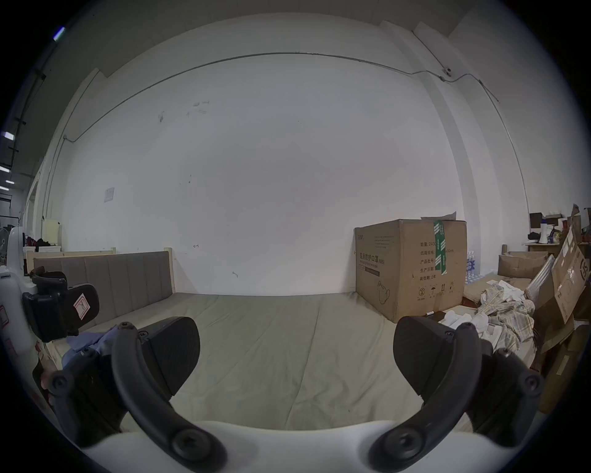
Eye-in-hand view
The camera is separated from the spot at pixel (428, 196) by 1.3 m.
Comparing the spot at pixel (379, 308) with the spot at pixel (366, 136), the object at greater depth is the spot at pixel (366, 136).
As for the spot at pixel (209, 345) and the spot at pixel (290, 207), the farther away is the spot at pixel (290, 207).
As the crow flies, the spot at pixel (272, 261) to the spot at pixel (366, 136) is 1.4 m.
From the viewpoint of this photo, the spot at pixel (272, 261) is 1.3 m away.
